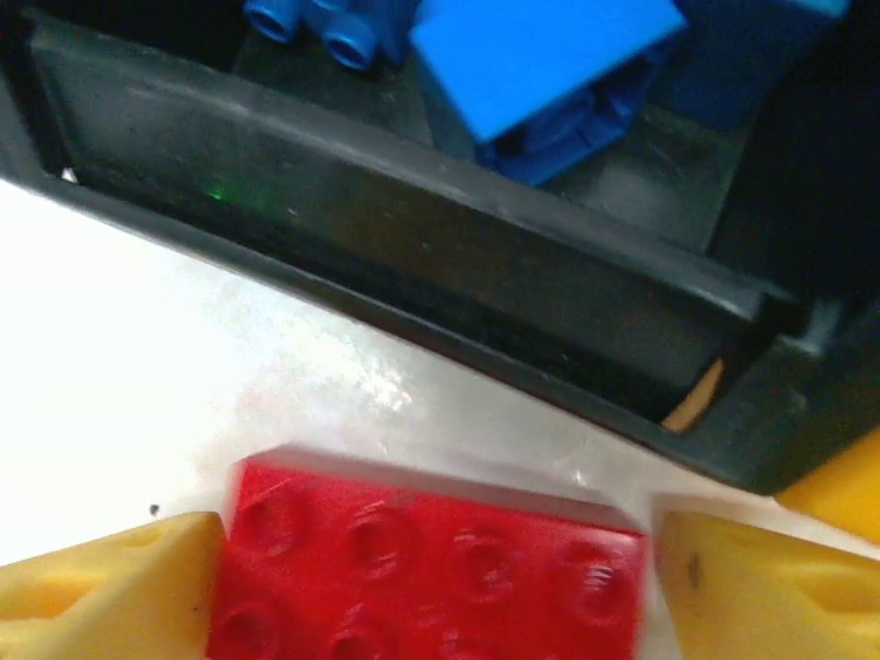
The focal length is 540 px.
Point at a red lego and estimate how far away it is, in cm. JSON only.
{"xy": [355, 560], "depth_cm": 8.0}
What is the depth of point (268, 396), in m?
0.104
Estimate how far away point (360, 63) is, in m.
0.096
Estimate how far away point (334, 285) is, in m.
0.069
